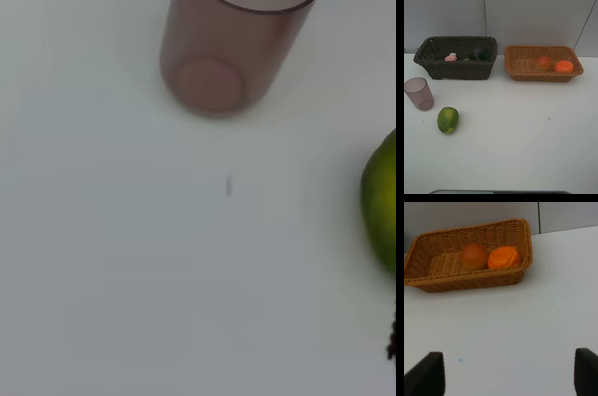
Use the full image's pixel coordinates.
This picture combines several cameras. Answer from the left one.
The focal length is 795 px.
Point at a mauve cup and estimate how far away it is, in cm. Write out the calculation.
Pixel: (238, 16)
Opposite edges: (170, 1), (300, 29)
Apparent size = √((300 − 170)² + (29 − 1)²) = 133 px
Actual size ≈ 6.3 cm
Distance from the camera = focal length × actual size / apparent size = 795 × 6.3 / 133 = 37.7 cm
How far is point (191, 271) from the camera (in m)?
0.381
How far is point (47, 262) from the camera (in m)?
0.376
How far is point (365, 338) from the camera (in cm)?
37.1
